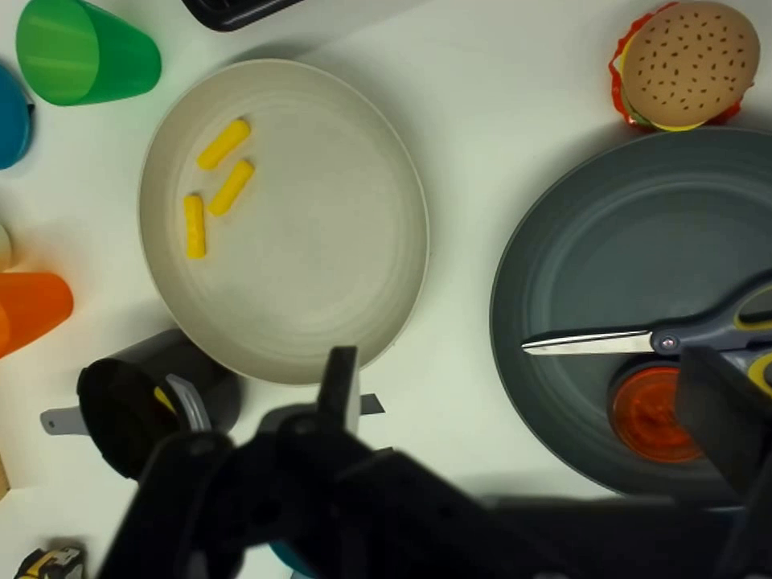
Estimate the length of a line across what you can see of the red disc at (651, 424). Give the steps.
Real size: about 6.7 cm
Opposite edges: (638, 370), (662, 463)
Apparent size = sqrt((662 - 638)^2 + (463 - 370)^2) = 96 px
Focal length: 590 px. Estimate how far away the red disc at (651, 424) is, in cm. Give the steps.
Distance = focal length * real size / apparent size = 590 * 6.7 / 96 = 41.2 cm
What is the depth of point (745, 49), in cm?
31.0
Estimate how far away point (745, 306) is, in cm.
38.0
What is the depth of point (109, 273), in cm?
55.2
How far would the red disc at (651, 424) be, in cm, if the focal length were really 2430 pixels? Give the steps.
Distance = focal length * real size / apparent size = 2430 * 6.7 / 96 = 169.6 cm
